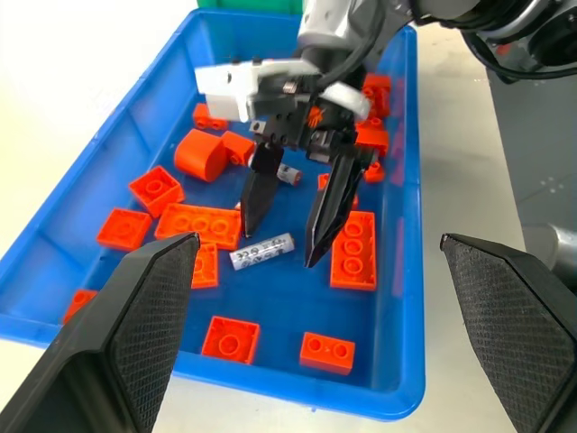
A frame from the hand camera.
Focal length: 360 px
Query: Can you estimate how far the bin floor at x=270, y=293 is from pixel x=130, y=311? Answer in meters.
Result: 0.183 m
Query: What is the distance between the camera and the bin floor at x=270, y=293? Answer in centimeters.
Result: 24.1 cm
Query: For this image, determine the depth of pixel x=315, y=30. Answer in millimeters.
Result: 213 mm
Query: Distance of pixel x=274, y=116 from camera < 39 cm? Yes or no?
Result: yes
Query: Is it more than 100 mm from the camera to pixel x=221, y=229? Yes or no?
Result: yes
